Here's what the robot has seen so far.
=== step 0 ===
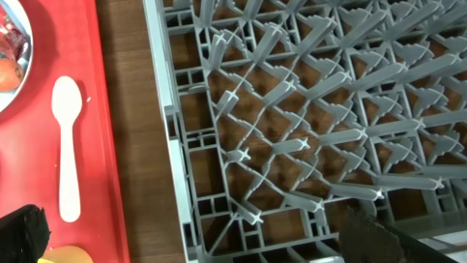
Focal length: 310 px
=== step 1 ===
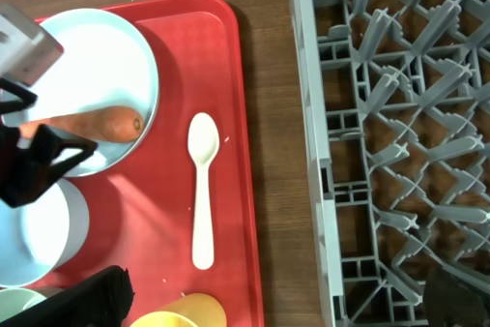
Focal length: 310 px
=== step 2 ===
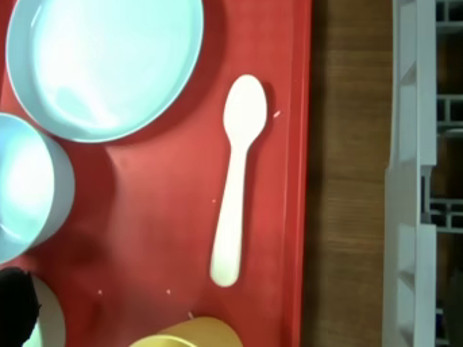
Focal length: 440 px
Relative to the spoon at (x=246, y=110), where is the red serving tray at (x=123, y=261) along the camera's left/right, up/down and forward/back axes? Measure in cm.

9.9 cm to the left, 12.1 cm down and 1.7 cm forward

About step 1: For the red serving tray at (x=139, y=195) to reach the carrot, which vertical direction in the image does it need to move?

up

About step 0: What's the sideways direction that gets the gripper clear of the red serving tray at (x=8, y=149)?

right

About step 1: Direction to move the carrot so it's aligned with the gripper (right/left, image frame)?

right

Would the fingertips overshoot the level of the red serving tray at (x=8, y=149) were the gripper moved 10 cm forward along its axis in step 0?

no

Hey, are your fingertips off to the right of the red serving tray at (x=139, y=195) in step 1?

yes

